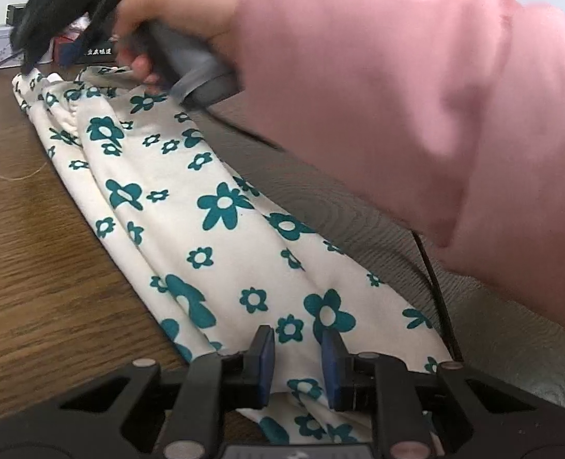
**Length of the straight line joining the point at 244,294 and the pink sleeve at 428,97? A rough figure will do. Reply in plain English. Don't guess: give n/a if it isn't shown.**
Going straight from the point at 244,294 to the pink sleeve at 428,97 covers 11 centimetres.

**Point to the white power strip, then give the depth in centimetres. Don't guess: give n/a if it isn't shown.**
n/a

